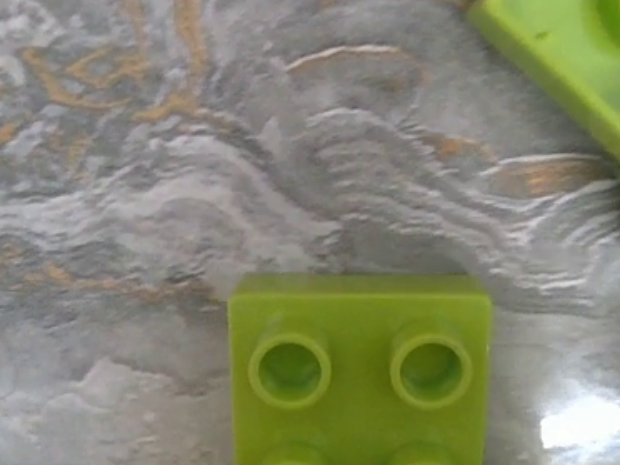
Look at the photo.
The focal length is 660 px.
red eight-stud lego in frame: false
pixel of the lime green brick: (359, 372)
